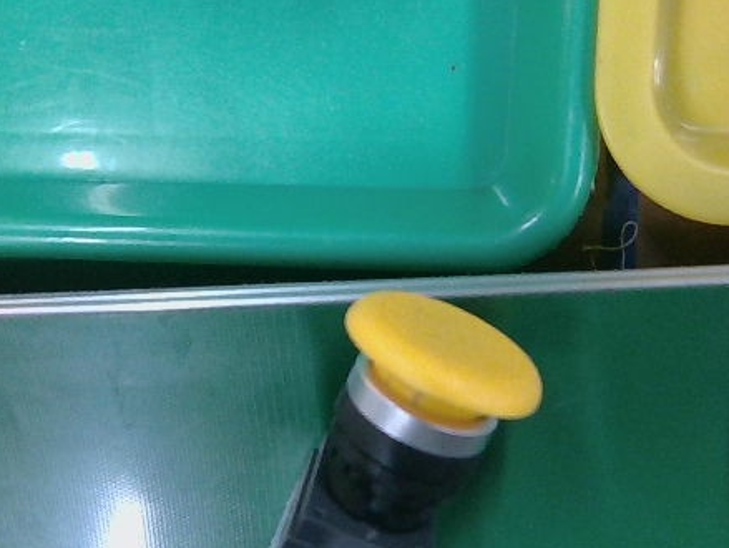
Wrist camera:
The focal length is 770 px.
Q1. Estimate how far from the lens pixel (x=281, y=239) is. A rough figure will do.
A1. Approx. 0.21 m.

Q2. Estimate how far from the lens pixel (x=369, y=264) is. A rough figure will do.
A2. Approx. 0.21 m.

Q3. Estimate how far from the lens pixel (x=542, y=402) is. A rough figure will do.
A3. Approx. 0.17 m.

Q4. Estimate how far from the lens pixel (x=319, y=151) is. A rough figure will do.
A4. Approx. 0.23 m.

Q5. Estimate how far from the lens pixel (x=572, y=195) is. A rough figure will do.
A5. Approx. 0.20 m.

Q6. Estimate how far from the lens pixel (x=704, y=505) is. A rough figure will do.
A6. Approx. 0.17 m.

